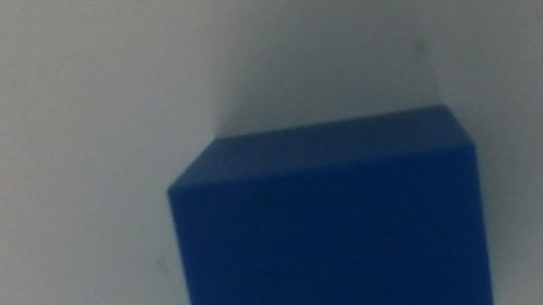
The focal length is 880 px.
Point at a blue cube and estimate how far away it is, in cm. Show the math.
Position in the image: (338, 286)
Opposite edges: (191, 302), (489, 267)
Apparent size = √((489 - 191)² + (302 - 267)²) = 300 px
Real size ≈ 5.0 cm
Distance = focal length × real size / apparent size = 880 × 5.0 / 300 = 14.7 cm
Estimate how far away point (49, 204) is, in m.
0.196
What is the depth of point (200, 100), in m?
0.188
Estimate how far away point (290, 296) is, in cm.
14.5
